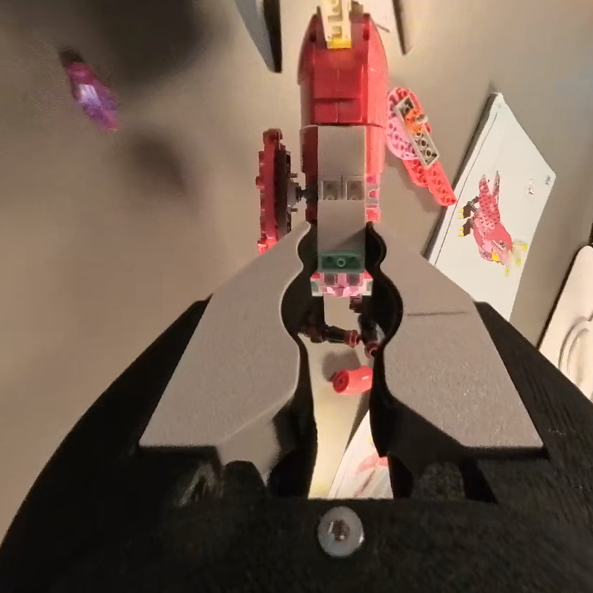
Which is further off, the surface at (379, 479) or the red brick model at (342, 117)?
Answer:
the surface at (379, 479)
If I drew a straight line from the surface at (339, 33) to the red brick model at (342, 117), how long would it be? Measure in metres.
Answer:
around 0.025m
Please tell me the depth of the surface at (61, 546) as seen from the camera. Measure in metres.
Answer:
around 0.061m
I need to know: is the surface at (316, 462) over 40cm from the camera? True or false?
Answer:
false
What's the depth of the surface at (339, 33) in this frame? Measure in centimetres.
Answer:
around 11.6cm
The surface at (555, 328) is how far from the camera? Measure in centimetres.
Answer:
around 39.4cm
